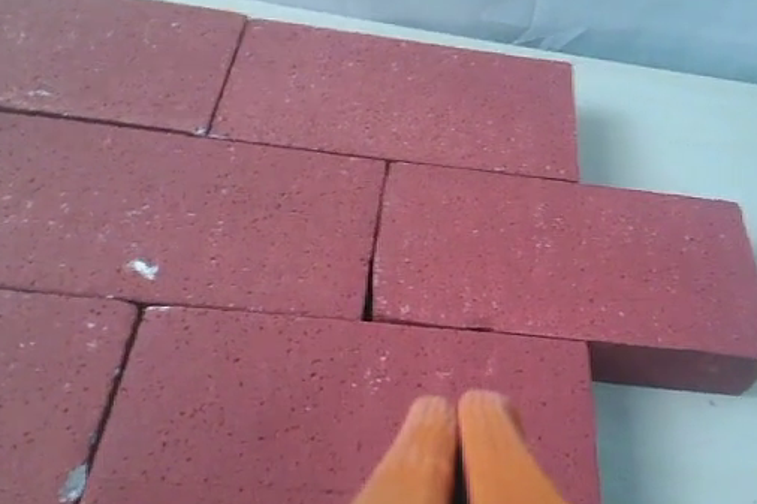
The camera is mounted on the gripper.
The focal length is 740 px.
**Question:** Do I correct left or right to get aligned with the brick at x=325, y=90?
**Answer:** Left

**Question:** Along the gripper's forward direction, how far do the fingertips have left to the brick at x=325, y=90?
**Answer:** 15.8 inches

